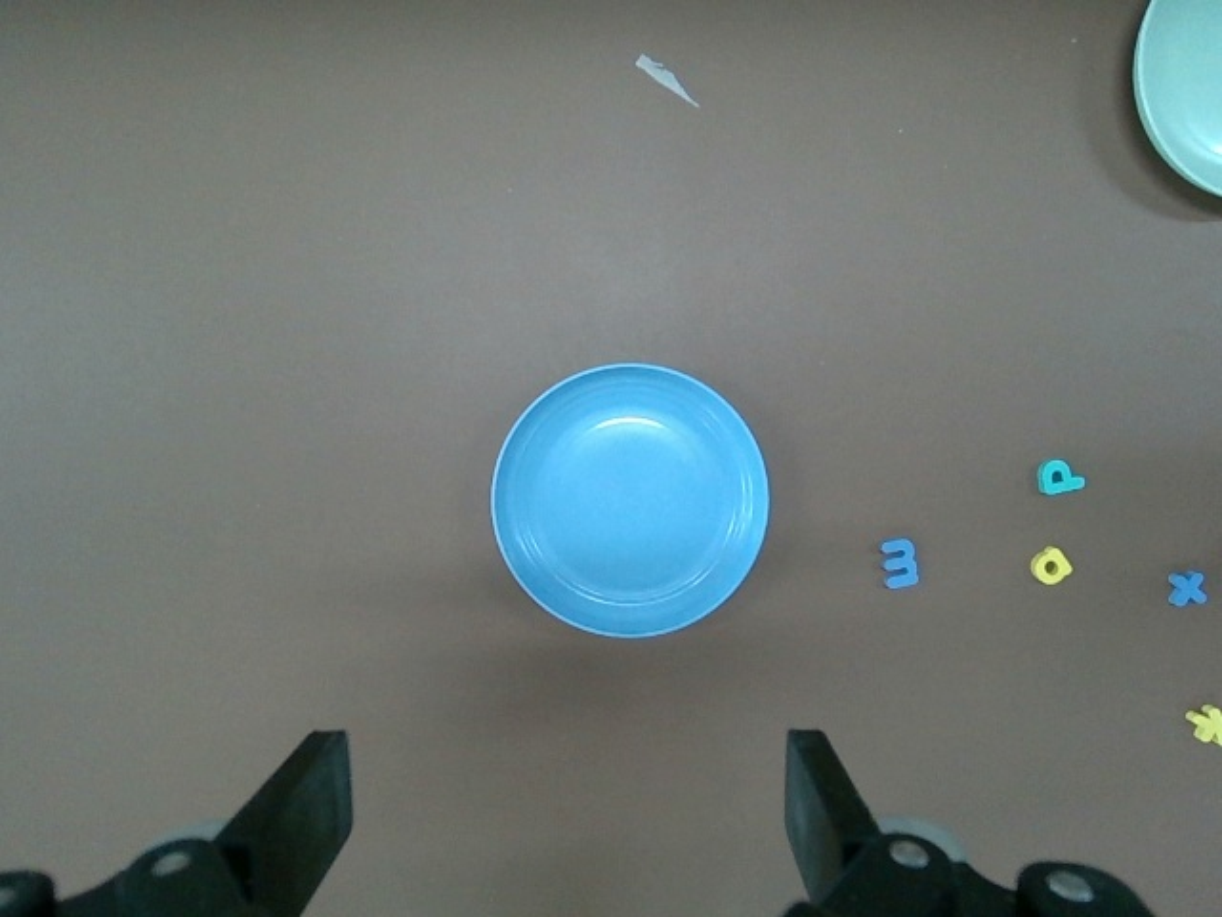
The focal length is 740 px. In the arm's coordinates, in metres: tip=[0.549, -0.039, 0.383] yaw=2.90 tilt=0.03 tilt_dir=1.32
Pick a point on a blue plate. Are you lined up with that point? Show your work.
Blue plate: pixel (631, 482)
Where the gripper would land: (603, 489)
Offset right in the picture ≈ 0.021 m
Offset up in the picture ≈ 0.004 m
Picture right, in the arm's axes = (cos(yaw), sin(yaw)) = (cos(2.90), sin(2.90)) = (-0.971, 0.239)
Picture up, in the arm's axes = (-sin(yaw), cos(yaw)) = (-0.239, -0.971)
Move = offset right · picture right + offset up · picture up = 0.021 · (-0.971, 0.239) + 0.004 · (-0.239, -0.971) = (-0.021, 0.001) m
New position = tip + move = (0.549, -0.039) + (-0.021, 0.001) = (0.528, -0.038) m
Distance to move = √((-0.021)² + 0.001²) = 0.021 m
Lined up (within 0.02 m)? 0.021 ≥ 0.02, so no
